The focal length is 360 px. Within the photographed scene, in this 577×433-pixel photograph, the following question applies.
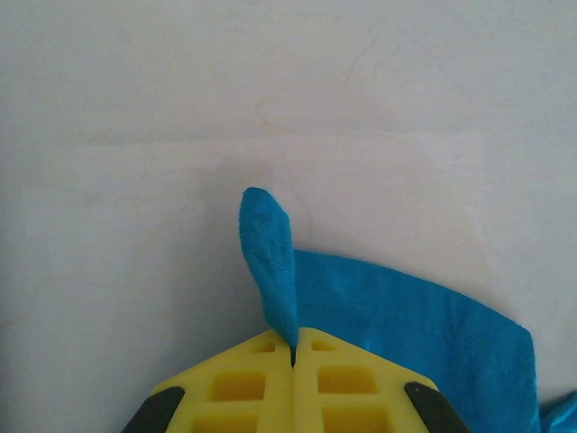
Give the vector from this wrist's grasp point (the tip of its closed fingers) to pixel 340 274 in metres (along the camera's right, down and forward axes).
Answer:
(0.019, -0.012, 0.046)

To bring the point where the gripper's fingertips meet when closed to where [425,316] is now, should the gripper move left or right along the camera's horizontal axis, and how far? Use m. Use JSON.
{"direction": "right", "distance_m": 0.054}

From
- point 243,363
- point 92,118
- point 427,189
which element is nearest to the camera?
point 243,363

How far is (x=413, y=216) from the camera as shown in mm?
149

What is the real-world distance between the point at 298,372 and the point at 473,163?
0.125m

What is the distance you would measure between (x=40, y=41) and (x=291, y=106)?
0.091 metres

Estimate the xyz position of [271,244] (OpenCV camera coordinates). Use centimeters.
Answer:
(-0.5, 0.8, 10.6)

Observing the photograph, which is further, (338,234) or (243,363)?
(338,234)

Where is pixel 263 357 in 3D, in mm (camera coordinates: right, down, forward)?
(-5, 30, 75)

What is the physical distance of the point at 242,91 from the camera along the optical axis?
134 millimetres

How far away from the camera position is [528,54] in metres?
0.151

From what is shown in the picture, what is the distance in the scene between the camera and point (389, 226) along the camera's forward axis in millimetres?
147

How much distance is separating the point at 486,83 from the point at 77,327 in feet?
0.627

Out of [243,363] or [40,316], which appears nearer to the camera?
[243,363]

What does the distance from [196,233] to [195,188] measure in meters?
0.017

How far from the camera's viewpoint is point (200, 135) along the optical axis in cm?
13.3

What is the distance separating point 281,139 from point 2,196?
10.2 cm

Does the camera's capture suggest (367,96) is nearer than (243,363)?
No

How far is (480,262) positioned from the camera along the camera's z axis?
0.155m

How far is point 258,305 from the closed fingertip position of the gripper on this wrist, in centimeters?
5.0

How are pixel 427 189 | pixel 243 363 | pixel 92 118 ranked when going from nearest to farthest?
pixel 243 363
pixel 92 118
pixel 427 189

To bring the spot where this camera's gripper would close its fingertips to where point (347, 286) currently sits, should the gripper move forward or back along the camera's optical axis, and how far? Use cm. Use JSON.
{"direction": "forward", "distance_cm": 4.6}

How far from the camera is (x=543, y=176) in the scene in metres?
0.157

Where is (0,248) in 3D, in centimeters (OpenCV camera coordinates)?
(-10.3, 1.2, 12.6)

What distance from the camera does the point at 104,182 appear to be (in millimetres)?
129

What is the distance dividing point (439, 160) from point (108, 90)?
0.433ft

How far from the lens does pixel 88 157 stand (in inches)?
5.03
